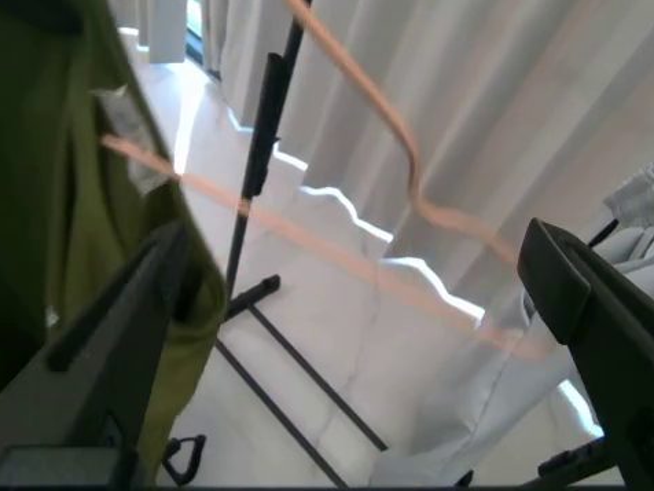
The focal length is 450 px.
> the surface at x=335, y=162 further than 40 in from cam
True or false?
True
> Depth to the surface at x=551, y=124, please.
About 105.4 cm
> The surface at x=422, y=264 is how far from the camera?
About 152.5 cm
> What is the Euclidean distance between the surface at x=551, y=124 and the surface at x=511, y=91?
About 12.6 cm
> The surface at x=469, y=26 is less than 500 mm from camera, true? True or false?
False
